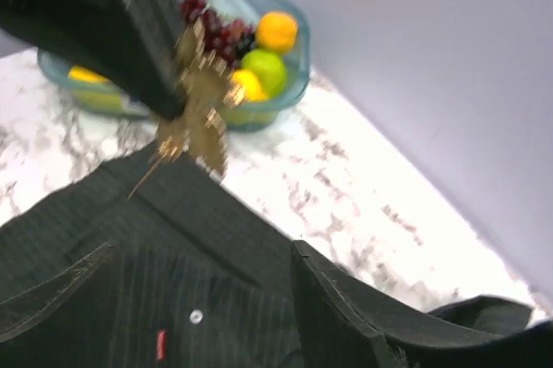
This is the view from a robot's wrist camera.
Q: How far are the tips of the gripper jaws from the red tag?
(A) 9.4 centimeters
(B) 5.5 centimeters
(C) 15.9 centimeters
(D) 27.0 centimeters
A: D
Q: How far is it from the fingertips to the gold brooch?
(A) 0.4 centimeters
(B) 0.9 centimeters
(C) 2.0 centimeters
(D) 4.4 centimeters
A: D
